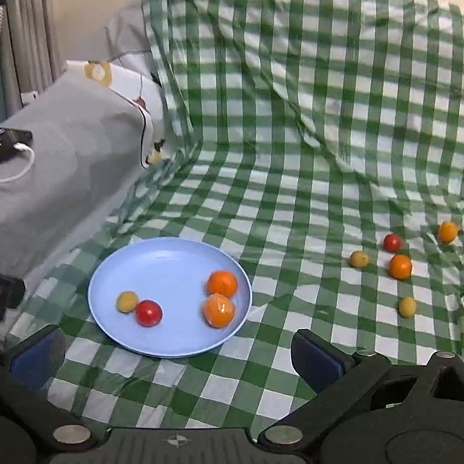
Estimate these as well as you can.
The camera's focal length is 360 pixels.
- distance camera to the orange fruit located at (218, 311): 0.401 m.
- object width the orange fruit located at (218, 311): 0.038 m.
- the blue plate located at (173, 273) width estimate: 0.196 m.
